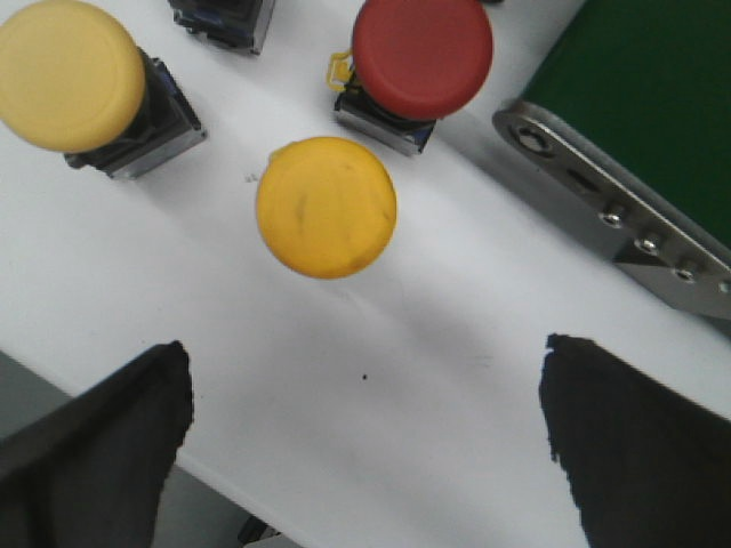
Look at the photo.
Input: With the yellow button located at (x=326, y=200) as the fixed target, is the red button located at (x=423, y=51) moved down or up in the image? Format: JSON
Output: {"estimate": "down"}
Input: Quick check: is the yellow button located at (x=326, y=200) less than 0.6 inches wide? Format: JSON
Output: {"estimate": false}
